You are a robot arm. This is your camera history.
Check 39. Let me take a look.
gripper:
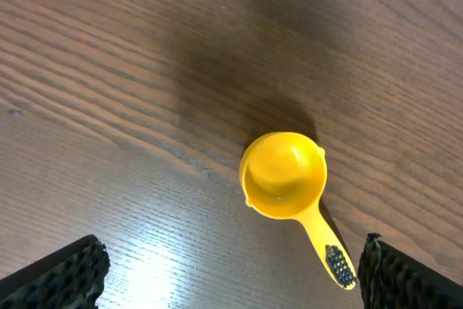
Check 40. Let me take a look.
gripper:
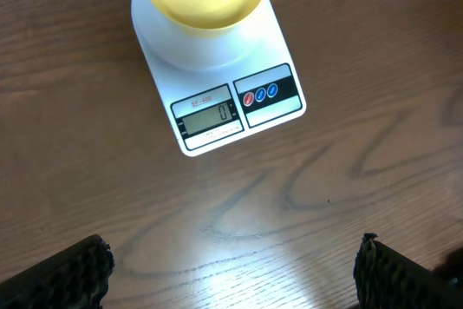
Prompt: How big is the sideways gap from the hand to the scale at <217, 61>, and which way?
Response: 2.0 cm to the left.

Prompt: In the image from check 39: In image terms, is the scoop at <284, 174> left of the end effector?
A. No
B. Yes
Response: A.

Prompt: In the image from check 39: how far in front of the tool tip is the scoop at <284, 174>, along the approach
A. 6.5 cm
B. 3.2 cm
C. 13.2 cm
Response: C.

